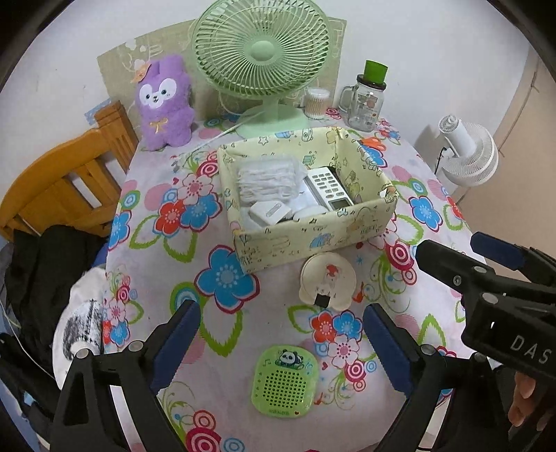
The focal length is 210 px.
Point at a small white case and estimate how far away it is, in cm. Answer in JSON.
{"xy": [269, 211], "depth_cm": 28.2}
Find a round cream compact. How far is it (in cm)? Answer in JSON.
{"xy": [328, 278], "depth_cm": 26.6}
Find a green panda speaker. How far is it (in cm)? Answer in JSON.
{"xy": [285, 382], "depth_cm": 20.5}
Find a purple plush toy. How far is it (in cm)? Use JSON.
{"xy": [163, 101], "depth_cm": 31.8}
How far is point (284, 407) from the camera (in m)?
0.190
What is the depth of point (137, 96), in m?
0.306
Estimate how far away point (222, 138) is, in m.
0.422
